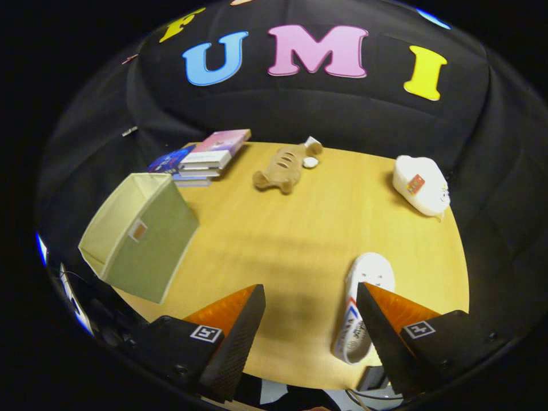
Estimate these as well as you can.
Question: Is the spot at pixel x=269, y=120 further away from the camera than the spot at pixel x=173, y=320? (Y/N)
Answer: Y

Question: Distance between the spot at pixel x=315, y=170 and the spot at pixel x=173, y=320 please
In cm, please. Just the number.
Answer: 57.9

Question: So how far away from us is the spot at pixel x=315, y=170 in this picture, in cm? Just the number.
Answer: 58.1

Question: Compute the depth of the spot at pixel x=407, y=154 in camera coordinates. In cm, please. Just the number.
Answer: 64.0

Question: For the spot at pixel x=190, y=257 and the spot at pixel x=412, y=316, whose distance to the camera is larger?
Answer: spot at pixel x=190, y=257

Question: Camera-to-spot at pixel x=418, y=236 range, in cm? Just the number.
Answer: 33.4

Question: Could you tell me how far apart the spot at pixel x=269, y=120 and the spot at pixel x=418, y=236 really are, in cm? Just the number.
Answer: 73.8

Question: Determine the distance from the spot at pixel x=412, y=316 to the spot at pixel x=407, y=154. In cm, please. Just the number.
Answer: 83.2

